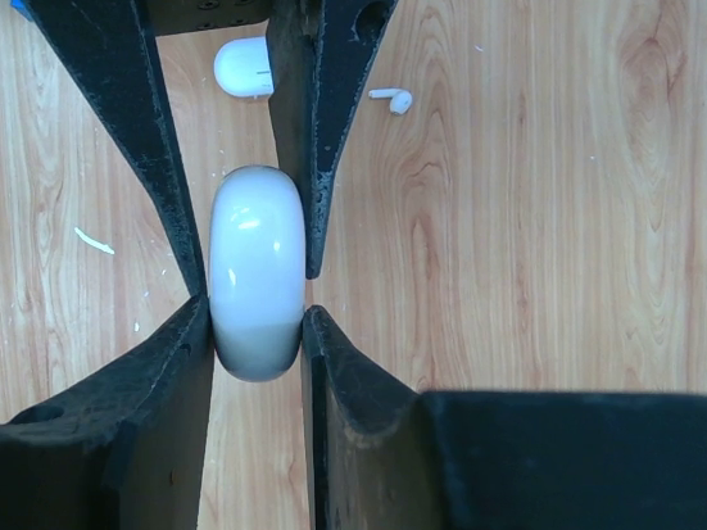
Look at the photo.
pixel (166, 241) range from camera:
39.9 centimeters.
depth to pixel (196, 85):
39.0 centimeters.
farther item, pixel (107, 526) vs pixel (272, 227):
Pixel (272, 227).
